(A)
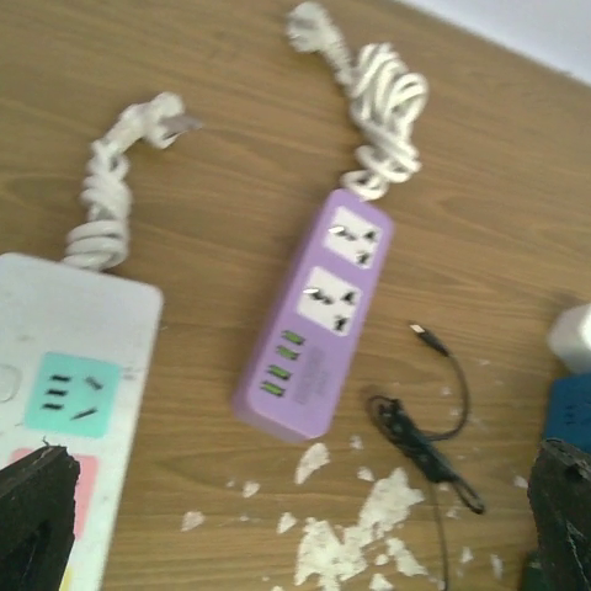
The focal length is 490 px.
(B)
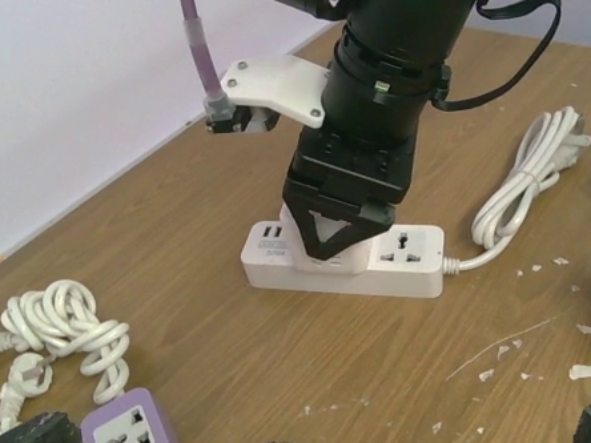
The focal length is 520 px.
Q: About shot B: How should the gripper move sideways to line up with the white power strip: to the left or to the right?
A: right
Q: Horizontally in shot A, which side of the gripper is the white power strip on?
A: left
